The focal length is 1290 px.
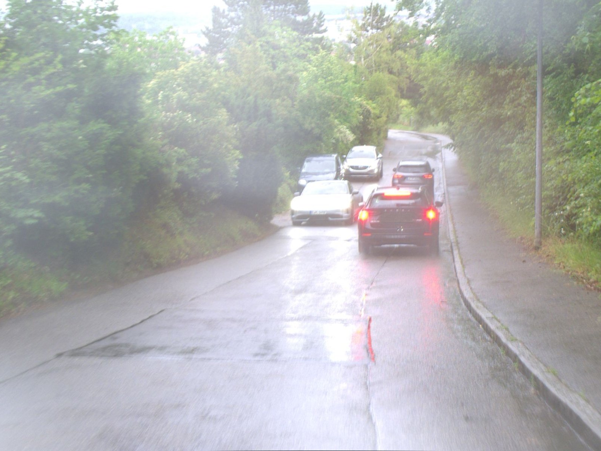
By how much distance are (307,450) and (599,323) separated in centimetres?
573

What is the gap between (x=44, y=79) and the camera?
56.8 feet

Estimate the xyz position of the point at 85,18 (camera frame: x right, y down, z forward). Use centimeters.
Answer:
(-310, -295, 1852)

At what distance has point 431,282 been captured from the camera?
19928 millimetres

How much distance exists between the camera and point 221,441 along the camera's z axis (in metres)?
7.66

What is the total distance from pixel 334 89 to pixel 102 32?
40666 mm

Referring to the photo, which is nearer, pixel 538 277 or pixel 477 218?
pixel 538 277

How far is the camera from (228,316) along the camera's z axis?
14.4 meters

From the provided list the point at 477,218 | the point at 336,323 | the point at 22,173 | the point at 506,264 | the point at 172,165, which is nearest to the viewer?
the point at 336,323

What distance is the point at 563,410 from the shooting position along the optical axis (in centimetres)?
899

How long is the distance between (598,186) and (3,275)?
10025 mm

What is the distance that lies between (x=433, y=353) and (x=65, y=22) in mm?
9381

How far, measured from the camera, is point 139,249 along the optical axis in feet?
66.3

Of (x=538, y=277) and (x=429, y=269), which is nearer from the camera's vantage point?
(x=538, y=277)

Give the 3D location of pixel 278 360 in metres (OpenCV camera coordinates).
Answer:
(-0.18, 1.15, 11.05)

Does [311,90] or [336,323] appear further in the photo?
[311,90]

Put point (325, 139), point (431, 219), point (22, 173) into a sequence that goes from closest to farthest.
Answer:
point (22, 173) < point (431, 219) < point (325, 139)

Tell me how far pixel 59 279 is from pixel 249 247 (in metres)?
12.1

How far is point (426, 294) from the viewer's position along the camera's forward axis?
17799mm

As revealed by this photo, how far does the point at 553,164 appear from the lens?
25254mm

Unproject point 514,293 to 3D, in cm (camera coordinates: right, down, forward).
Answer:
(267, 84, 1602)

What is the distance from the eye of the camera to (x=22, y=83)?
61.2 feet

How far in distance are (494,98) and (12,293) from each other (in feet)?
89.8
